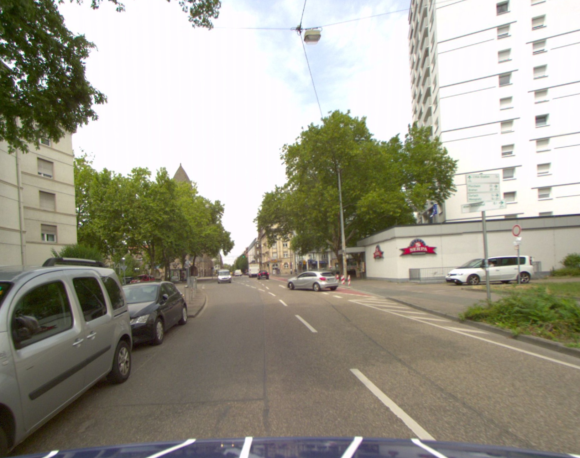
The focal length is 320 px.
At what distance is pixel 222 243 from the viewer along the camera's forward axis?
71.1 meters

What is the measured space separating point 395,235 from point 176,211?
31.3 m

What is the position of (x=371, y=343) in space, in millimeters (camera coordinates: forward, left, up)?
(7456, -1835, -2651)

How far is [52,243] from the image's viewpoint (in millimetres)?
27663

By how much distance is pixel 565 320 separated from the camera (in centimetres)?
756

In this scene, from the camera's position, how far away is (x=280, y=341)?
25.5 ft

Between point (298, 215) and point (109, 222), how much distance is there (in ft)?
78.0

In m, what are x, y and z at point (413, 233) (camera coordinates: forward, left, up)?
(26.47, -9.29, -0.51)

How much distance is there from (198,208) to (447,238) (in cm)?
4511

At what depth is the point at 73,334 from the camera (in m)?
3.20

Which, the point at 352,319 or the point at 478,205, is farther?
the point at 352,319

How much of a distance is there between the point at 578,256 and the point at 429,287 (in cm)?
1163

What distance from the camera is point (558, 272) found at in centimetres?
2608

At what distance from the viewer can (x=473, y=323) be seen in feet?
28.1

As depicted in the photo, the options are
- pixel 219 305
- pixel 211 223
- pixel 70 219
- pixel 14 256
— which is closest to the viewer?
pixel 219 305

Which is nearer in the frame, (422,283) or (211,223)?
(422,283)

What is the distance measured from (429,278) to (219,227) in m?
51.7

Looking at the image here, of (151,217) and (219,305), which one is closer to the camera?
(219,305)

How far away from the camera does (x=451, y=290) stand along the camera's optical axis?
67.0 ft

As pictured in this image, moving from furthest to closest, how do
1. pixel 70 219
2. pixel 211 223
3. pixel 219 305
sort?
pixel 211 223 > pixel 70 219 > pixel 219 305

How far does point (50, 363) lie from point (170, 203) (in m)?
45.7

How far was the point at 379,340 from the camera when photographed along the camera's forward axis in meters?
7.91

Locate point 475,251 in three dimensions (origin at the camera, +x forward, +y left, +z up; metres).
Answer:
(26.45, -13.77, -1.84)
